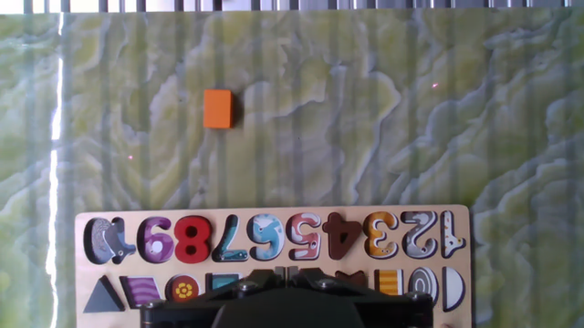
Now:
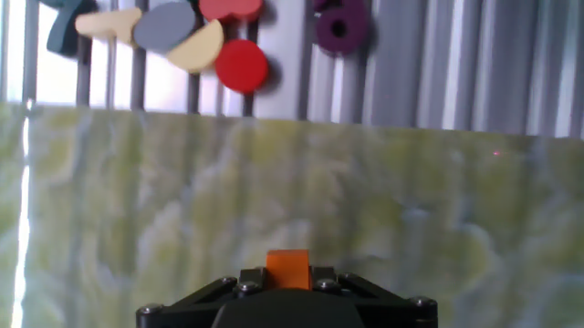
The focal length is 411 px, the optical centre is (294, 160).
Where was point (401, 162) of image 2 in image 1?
[326, 34]
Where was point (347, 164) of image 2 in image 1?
[290, 39]
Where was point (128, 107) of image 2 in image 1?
[134, 11]
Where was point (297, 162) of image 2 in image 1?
[255, 40]
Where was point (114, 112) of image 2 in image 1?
[125, 14]
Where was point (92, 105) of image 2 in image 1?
[110, 11]
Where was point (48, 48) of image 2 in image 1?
out of view
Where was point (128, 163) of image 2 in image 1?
[137, 50]
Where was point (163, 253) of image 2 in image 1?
[167, 111]
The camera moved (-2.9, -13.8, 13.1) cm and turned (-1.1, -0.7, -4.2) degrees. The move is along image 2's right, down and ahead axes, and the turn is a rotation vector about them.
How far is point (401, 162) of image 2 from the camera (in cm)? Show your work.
Same point in image 1: (326, 34)
Lens distortion: small
With the camera's turn undone = (326, 34) rotated by (1.1, 0.7, 4.2) degrees = (341, 28)
Parallax in y = 28 − 162 = -134 px
Pixels from centre = 28 − 160 = -132 px
Depth = (focal length × move down − pixels from centre × move ahead) ÷ parallax = (411 × (-13.8) − (-132) × 13.1) ÷ (-134) = (-5671.8 − (-1729.2)) ÷ (-134) = -3942.6 ÷ (-134) = 29.4 cm
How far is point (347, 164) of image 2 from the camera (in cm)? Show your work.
Same point in image 1: (290, 39)
Lens distortion: small
With the camera's turn undone = (290, 39) rotated by (1.1, 0.7, 4.2) degrees = (304, 31)
Parallax in y = 31 − 164 = -133 px
Pixels from centre = 31 − 160 = -129 px
Depth = (focal length × move down − pixels from centre × move ahead) ÷ parallax = (411 × (-13.8) − (-129) × 13.1) ÷ (-133) = (-5671.8 − (-1689.9)) ÷ (-133) = -3981.9 ÷ (-133) = 29.9 cm
